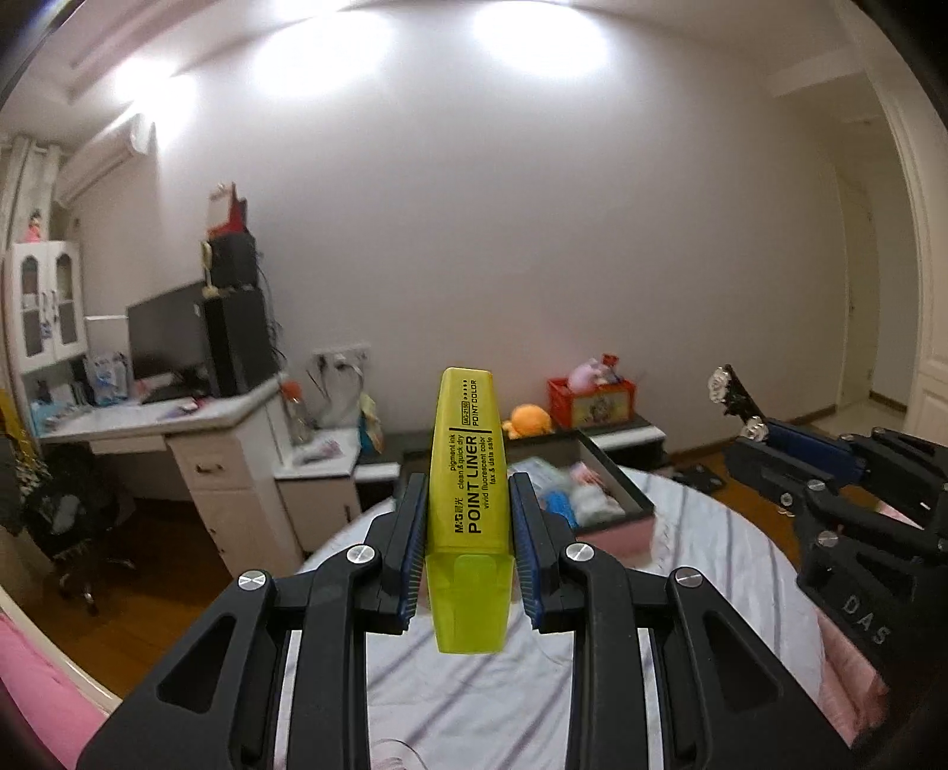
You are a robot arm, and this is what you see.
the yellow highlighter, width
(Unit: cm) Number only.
2.4
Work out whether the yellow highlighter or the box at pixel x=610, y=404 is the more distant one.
box
